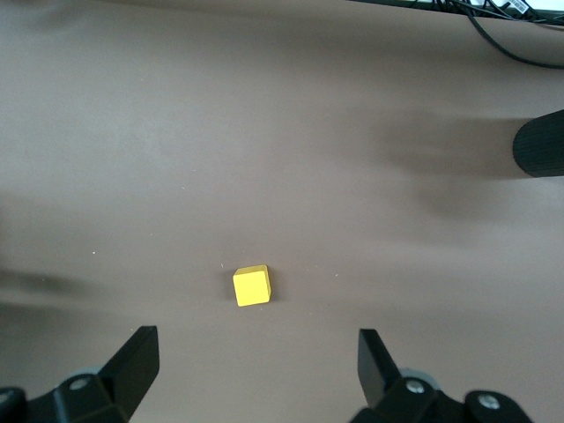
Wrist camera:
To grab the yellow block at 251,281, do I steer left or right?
left
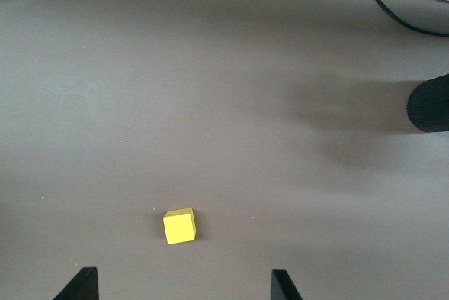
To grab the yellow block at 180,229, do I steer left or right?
left
